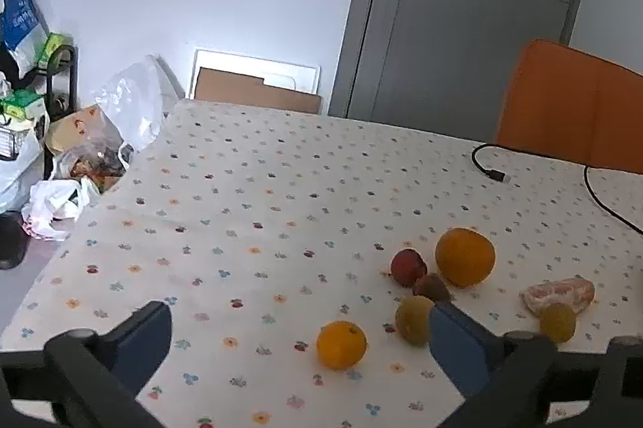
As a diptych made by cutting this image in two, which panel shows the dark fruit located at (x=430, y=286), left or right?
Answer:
Right
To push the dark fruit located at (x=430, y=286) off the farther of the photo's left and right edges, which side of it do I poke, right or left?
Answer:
Right
